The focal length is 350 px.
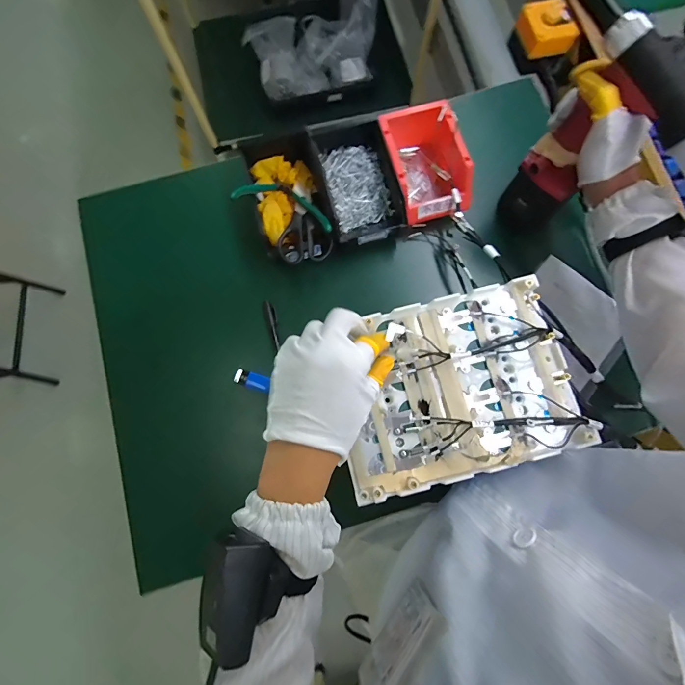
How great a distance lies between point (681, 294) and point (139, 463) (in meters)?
0.670

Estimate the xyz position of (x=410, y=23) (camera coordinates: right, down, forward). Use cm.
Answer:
(35.5, -165.7, 180.5)

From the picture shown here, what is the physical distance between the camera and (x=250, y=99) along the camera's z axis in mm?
1336

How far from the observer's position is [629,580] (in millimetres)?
243

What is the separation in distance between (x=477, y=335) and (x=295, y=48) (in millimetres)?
1478

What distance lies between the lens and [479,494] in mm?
356

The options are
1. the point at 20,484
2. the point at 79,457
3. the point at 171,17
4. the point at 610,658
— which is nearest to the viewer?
the point at 610,658

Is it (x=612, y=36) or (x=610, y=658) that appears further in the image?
(x=612, y=36)

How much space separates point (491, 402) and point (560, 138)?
34.3 cm

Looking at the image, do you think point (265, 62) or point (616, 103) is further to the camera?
point (265, 62)

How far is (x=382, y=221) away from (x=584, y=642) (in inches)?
19.64

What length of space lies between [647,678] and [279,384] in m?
0.275

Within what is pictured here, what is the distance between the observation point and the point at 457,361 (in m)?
0.357

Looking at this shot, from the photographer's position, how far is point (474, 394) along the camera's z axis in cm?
34.8

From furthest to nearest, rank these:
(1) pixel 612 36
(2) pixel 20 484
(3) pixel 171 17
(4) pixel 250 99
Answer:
1. (3) pixel 171 17
2. (4) pixel 250 99
3. (2) pixel 20 484
4. (1) pixel 612 36

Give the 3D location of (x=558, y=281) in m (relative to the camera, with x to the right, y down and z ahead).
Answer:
(0.331, -0.093, 0.533)

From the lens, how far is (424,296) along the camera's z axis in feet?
1.822

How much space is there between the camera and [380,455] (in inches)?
13.33

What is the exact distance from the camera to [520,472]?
36.3cm

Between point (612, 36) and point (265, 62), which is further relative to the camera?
point (265, 62)

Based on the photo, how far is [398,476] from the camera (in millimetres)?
332

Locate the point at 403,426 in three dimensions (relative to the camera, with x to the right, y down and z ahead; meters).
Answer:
(0.060, 0.083, 0.343)

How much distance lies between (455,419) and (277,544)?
0.632 ft
